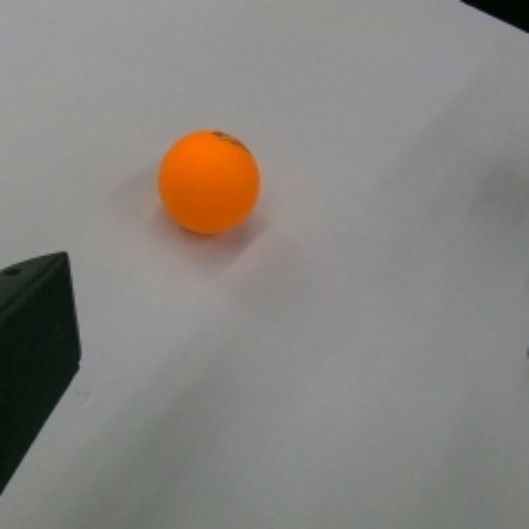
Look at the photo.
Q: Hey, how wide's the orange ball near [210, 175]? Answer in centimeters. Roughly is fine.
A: Approximately 4 centimeters.
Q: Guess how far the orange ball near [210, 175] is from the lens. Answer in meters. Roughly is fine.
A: Approximately 0.18 meters.
